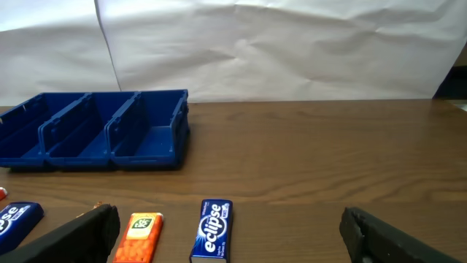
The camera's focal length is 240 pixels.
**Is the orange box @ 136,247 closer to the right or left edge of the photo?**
left

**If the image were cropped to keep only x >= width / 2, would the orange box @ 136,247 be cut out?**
yes

